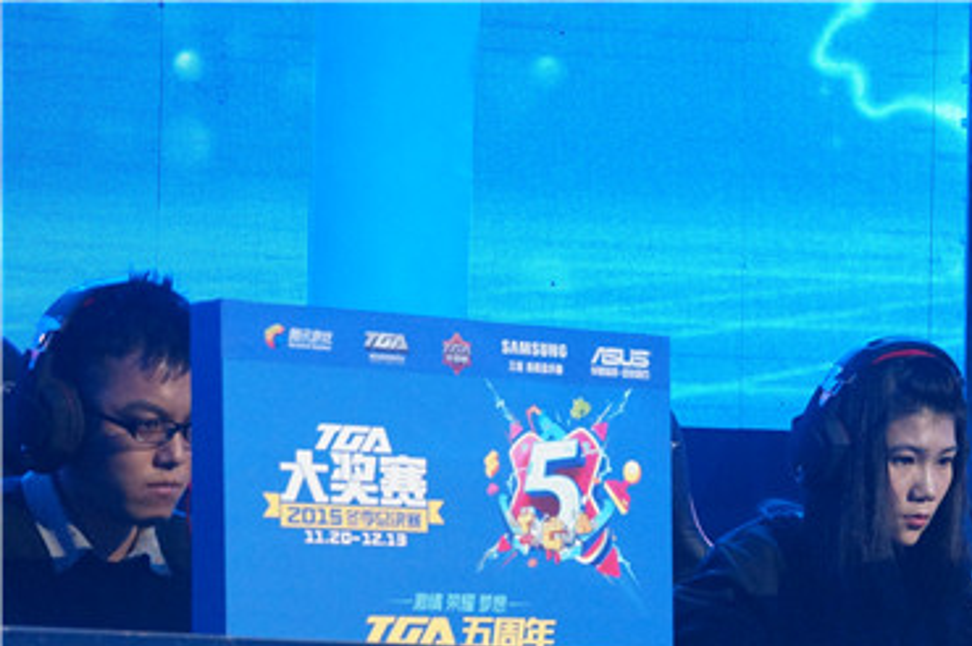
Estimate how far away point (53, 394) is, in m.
4.800
